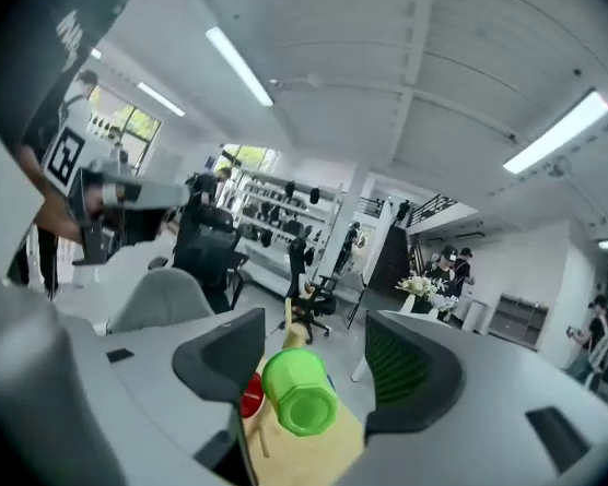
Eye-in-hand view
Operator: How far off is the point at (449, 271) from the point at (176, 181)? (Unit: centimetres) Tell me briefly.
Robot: Around 674 cm, point to point.
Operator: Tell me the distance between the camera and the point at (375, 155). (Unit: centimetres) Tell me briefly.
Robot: Its depth is about 259 cm.
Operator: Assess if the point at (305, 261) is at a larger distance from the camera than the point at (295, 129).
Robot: no
